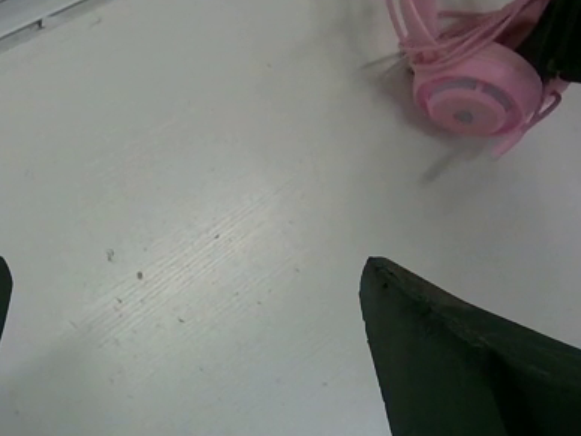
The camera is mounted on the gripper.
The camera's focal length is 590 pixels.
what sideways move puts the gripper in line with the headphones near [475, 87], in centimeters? Right: 23 cm.
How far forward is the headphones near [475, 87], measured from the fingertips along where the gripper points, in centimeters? 30 cm.
